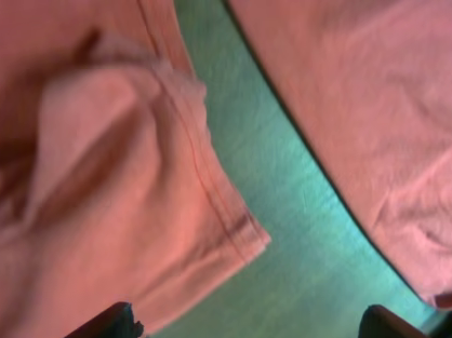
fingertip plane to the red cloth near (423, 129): 15.9 centimetres.
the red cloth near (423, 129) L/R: Right.
